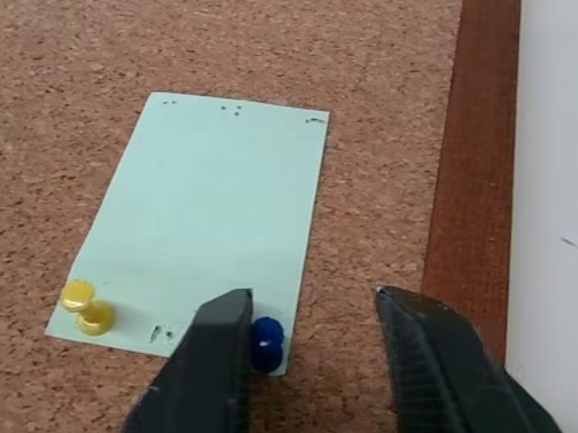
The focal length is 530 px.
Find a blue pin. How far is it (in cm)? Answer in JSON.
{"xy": [266, 342], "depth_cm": 10.2}
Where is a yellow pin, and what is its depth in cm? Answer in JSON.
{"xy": [84, 308], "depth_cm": 10.1}
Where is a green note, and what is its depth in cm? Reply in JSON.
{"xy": [209, 223], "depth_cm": 12.5}
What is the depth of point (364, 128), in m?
0.142
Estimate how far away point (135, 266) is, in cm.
11.9
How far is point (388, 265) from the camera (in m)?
0.118
